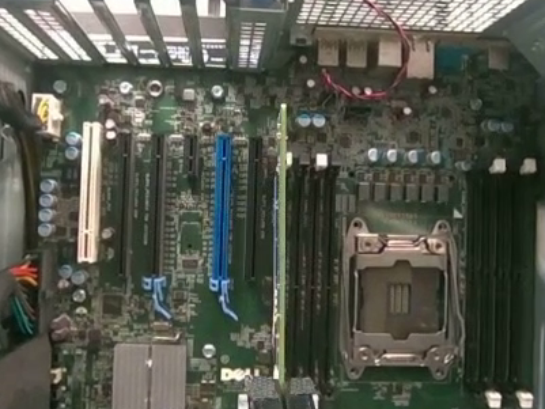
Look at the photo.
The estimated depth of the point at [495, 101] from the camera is 357mm.
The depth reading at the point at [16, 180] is 316mm.
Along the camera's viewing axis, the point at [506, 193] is 353mm out.
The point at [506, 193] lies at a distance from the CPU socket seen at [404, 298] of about 96mm.
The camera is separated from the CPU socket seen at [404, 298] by 347mm.
